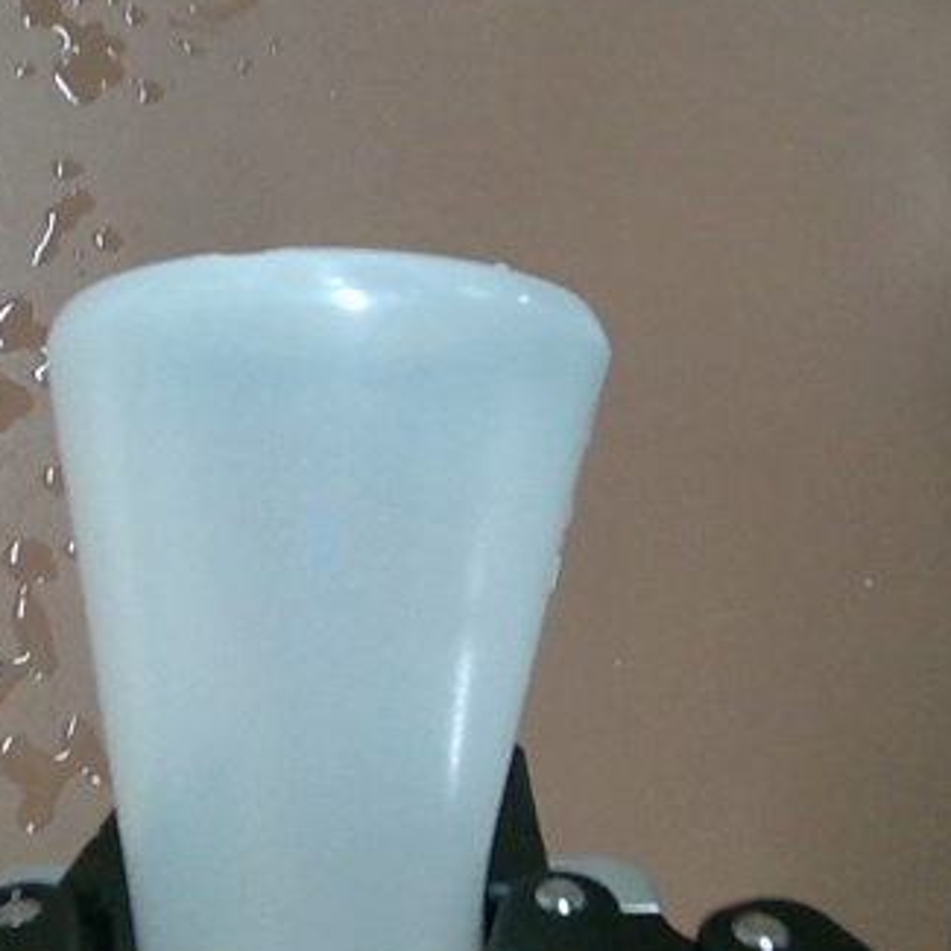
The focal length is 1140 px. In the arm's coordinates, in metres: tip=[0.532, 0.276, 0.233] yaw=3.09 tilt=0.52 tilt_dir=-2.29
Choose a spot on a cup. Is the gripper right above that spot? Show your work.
Cup: pixel (326, 443)
Where the gripper would land: (333, 800)
Offset right in the image ≈ -0.016 m
Offset up in the image ≈ 0.039 m
Image right, in the arm's axes = (cos(yaw), sin(yaw)) = (cos(3.09), sin(3.09)) = (-0.999, 0.052)
Image up, in the arm's axes = (-sin(yaw), cos(yaw)) = (-0.052, -0.999)
Move = offset right · image right + offset up · image up = -0.016 · (-0.999, 0.052) + 0.039 · (-0.052, -0.999) = (0.014, -0.040) m
Target = tip + move = (0.532, 0.276) + (0.014, -0.040) = (0.546, 0.236) m
Distance to move = √(0.014² + (-0.040)²) = 0.042 m
Lined up (within 0.02 m)? 0.042 ≥ 0.02, so no
